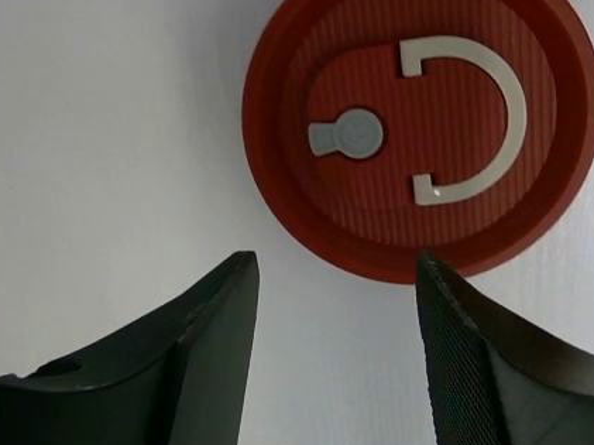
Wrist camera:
Q1. Which one is farther, camera-wise: the surface at 291,274 or the surface at 470,229? Tell me briefly.
A1. the surface at 291,274

Q2. Which one is farther, camera-wise: the surface at 0,57 or the surface at 446,144? Tell me briefly.
A2. the surface at 0,57

Q3. Which one is farther, camera-wise: the surface at 526,346 or the surface at 232,216? Tell me briefly.
A3. the surface at 232,216

Q4. Distance between the surface at 291,274 and the surface at 232,216 please
Tell me briefly.
A4. Around 33mm, point to point.

Q5. What's the 3D distance the surface at 470,229 to the surface at 526,346? Tell me briefly.
A5. Around 114mm, point to point.

Q6. Tell me how far into the scene the surface at 179,380 sits, measured from the camera. Tell me briefly.
A6. Depth: 82mm.

